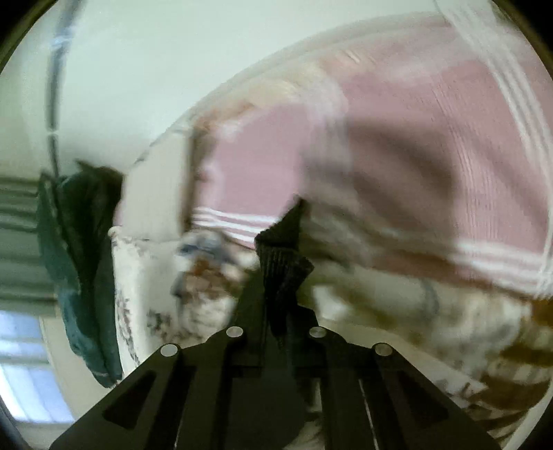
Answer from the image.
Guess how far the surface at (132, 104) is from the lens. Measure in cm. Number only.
33.2
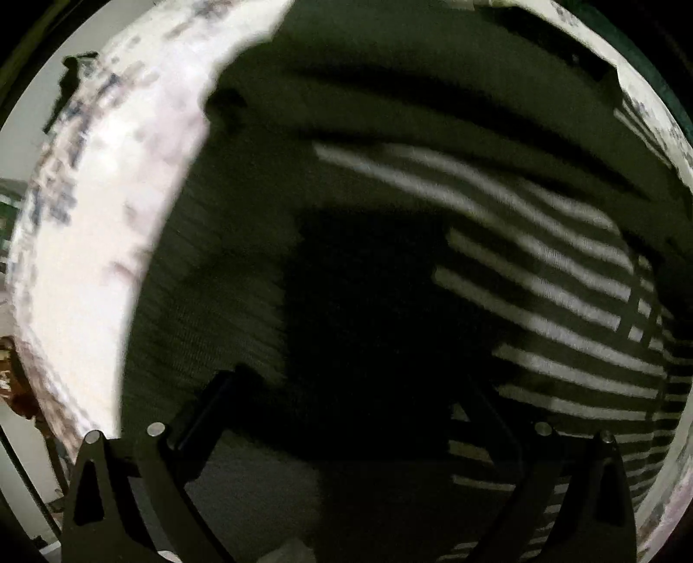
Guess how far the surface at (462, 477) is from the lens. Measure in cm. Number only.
11.0
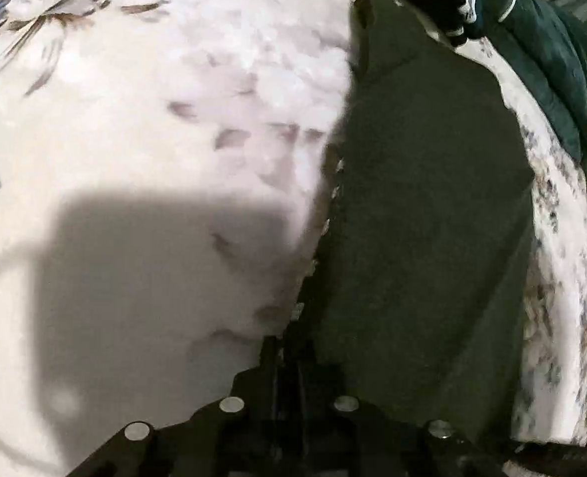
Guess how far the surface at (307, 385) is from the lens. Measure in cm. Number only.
8.8
